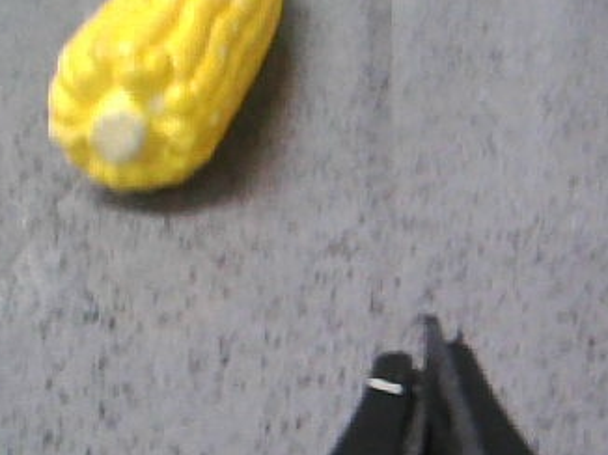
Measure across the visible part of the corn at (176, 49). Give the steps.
Real size ≈ 4.7 cm
Endpoints: (100, 8), (246, 88)
Size in the image = √((246 − 100)² + (88 − 8)²) = 166 px
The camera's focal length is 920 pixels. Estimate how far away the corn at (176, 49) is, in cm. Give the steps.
Depth = focal length × real size ÷ size in the image = 920 × 4.7 ÷ 166 = 26.0 cm
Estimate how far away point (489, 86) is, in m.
0.33
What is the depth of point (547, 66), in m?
0.34
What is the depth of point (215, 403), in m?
0.20
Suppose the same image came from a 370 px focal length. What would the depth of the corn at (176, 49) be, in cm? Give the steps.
Depth = focal length × real size ÷ size in the image = 370 × 4.7 ÷ 166 = 10.5 cm
